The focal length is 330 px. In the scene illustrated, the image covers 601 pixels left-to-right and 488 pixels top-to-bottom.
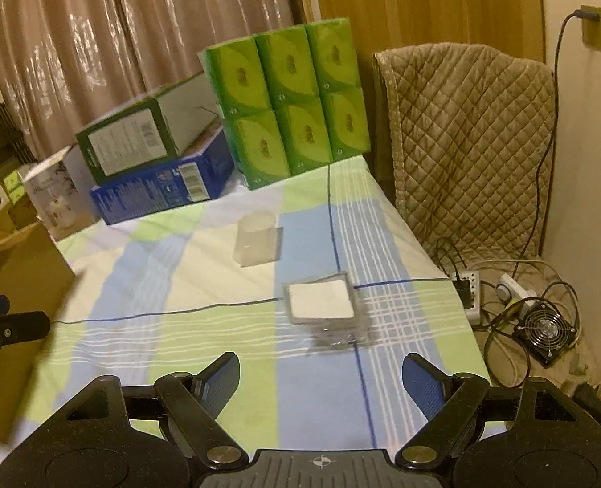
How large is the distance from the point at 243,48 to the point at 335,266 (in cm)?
37.1

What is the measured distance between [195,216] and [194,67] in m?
1.159

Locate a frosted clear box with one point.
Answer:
[258,238]

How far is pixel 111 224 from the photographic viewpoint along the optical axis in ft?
2.079

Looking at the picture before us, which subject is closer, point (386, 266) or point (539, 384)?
point (539, 384)

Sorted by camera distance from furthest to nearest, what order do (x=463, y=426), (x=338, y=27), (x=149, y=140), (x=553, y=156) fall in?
(x=553, y=156), (x=149, y=140), (x=338, y=27), (x=463, y=426)

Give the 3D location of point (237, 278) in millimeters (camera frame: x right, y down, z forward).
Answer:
(-77, 41, 403)

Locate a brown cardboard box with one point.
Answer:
(6, 283)

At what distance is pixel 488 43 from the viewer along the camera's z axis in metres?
0.534

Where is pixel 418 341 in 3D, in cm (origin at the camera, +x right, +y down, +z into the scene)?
(10.7, 8.8, 28.0)

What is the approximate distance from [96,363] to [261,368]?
8.86 inches

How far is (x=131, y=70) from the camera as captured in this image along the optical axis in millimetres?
1287

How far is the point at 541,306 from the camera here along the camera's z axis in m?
0.563

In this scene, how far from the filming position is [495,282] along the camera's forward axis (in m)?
0.679

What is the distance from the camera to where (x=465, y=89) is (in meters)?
0.557

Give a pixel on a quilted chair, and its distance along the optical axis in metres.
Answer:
(465, 149), 0.623 metres

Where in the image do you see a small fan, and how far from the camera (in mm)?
[545, 332], 518 mm

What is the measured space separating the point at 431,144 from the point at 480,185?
156mm

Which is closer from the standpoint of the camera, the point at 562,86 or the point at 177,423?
the point at 177,423

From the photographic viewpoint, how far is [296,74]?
0.500 metres

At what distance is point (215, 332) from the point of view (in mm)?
342
